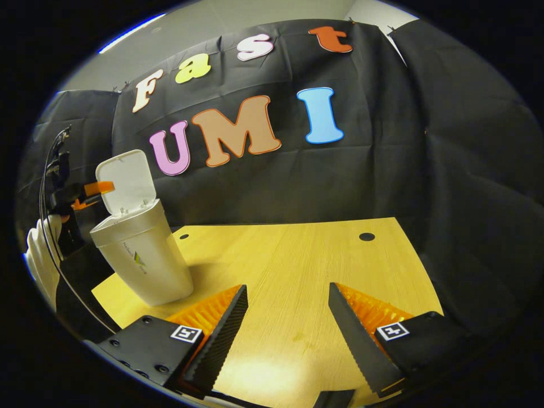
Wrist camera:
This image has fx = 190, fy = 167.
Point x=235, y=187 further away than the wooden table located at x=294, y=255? yes
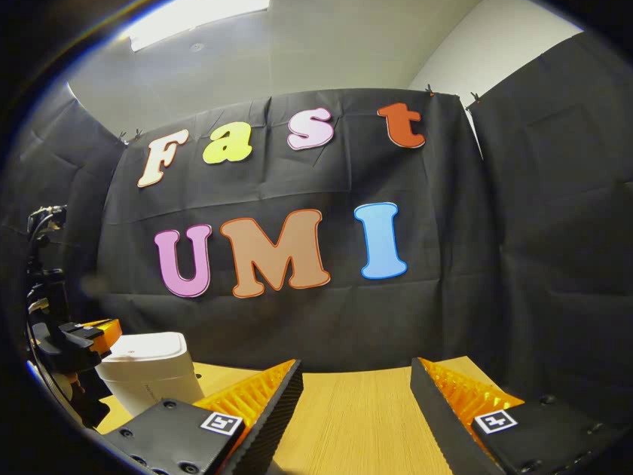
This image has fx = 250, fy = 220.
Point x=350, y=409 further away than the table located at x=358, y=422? yes
